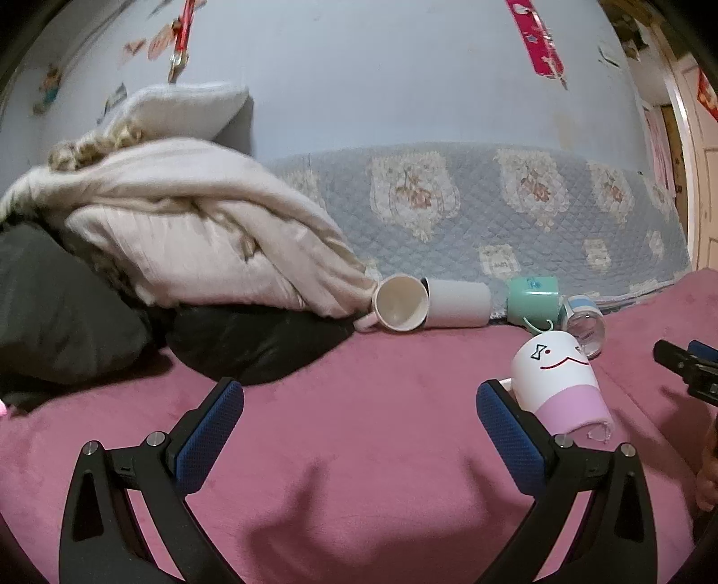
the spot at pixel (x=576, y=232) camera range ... 48 cm.
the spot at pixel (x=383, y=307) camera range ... 40 cm.
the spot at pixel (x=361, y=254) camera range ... 56 cm.
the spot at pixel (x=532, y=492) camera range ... 5 cm.
